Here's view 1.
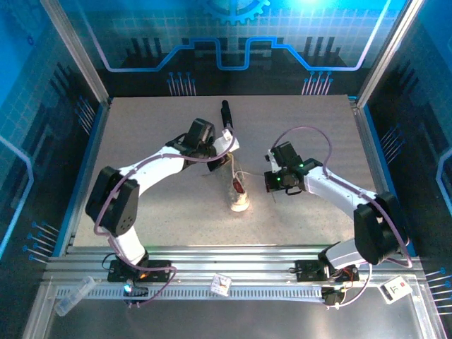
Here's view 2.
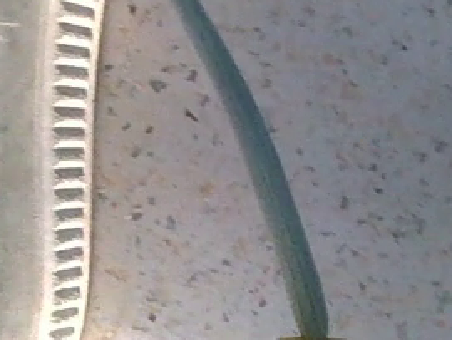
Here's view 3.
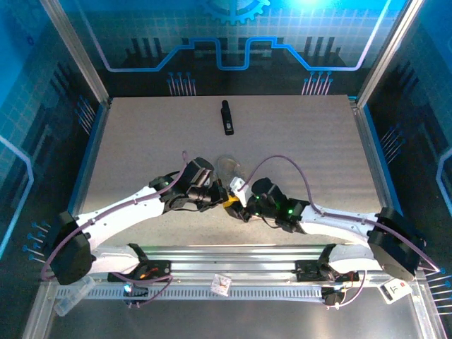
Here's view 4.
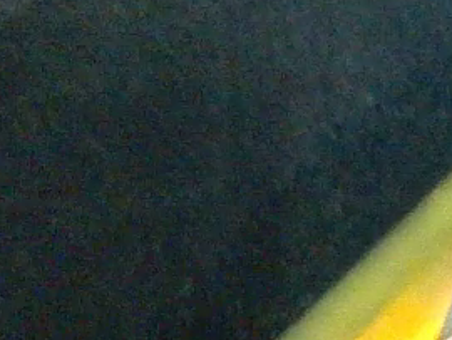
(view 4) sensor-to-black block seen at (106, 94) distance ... 1.6 in
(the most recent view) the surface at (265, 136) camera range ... 1.8 in
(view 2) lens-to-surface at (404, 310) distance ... 6.2 in
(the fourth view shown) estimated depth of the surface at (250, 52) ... 1.7 in
